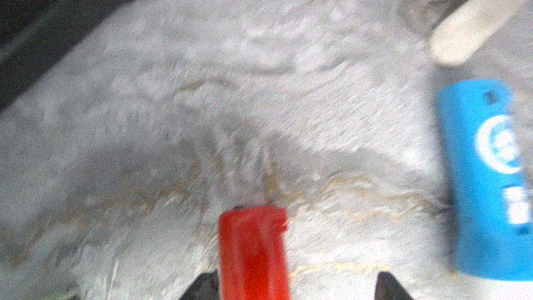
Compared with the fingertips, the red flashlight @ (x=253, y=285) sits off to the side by 0.022m to the left.
